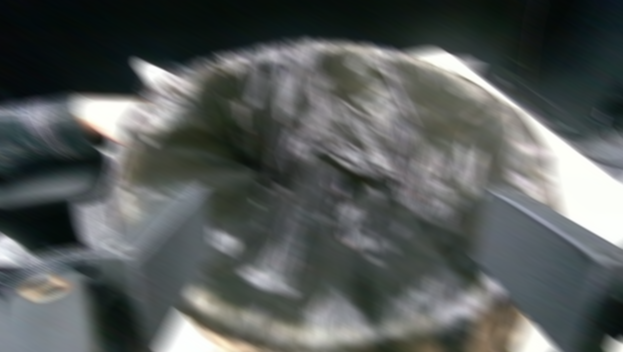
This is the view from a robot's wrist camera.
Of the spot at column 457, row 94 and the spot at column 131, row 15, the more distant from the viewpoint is the spot at column 131, row 15.
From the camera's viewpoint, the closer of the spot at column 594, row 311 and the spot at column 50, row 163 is the spot at column 594, row 311.
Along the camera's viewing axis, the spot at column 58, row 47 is 1012 millimetres out.
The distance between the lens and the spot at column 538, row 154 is 160 millimetres.
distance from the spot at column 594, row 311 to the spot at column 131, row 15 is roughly 1256 millimetres
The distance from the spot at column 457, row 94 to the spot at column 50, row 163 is 481 millimetres.
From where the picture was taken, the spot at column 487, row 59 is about 1508 millimetres away.
